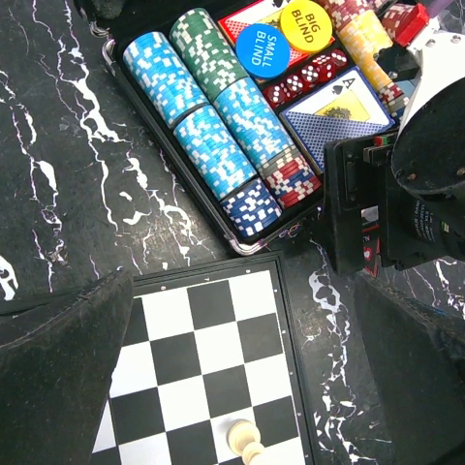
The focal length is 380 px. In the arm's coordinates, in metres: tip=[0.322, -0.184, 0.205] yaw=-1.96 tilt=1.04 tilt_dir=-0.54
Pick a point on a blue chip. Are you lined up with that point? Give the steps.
Blue chip: pixel (262, 47)
Spot straight below the gripper: (194, 287)
Error right in the image ≈ 0.050 m
Error up in the image ≈ 0.207 m
Image right, in the arm's axes = (cos(yaw), sin(yaw)) = (cos(-1.96), sin(-1.96)) = (-0.379, -0.925)
Image up, in the arm's axes = (-sin(yaw), cos(yaw)) = (0.925, -0.379)
Move = error right × image right + error up × image up = 0.050 × (-0.379, -0.925) + 0.207 × (0.925, -0.379) = (0.173, -0.125) m
Target = tip + move = (0.322, -0.184) + (0.173, -0.125) = (0.495, -0.309) m
Length of the move = √(0.173² + (-0.125)²) = 0.213 m
Lined up (within 0.02 m)? 0.213 ≥ 0.02, so no
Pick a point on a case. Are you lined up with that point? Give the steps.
Case: pixel (141, 16)
Spot straight below the gripper: (194, 287)
Error right in the image ≈ -0.052 m
Error up in the image ≈ 0.213 m
Image right, in the arm's axes = (cos(yaw), sin(yaw)) = (cos(-1.96), sin(-1.96)) = (-0.379, -0.925)
Image up, in the arm's axes = (-sin(yaw), cos(yaw)) = (0.925, -0.379)
Move = error right × image right + error up × image up = -0.052 × (-0.379, -0.925) + 0.213 × (0.925, -0.379) = (0.217, -0.033) m
Target = tip + move = (0.322, -0.184) + (0.217, -0.033) = (0.539, -0.217) m
Length of the move = √(0.217² + (-0.033)²) = 0.219 m
Lined up (within 0.02 m)? 0.219 ≥ 0.02, so no
